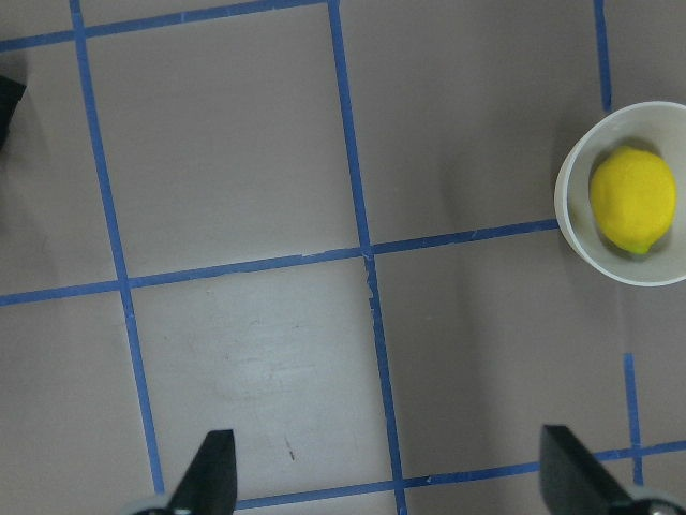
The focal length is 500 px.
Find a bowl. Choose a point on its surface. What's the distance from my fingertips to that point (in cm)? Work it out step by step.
Where the fingertips would meet: pixel (384, 437), depth ≈ 16.0 cm
Bowl: pixel (649, 126), depth ≈ 43.0 cm
Forward = object depth − fingertip depth = 43.0 − 16.0 = 27.0 cm
Right of the fingertips ≈ 25.1 cm
Down from the fingertips ≈ -17.3 cm
Distance = √(forward² + right² + down²) = √(27.0² + 25.1² + (-17.3)²) = 40.7 cm
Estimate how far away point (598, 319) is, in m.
0.486
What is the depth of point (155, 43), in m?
0.465
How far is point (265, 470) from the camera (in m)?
0.502
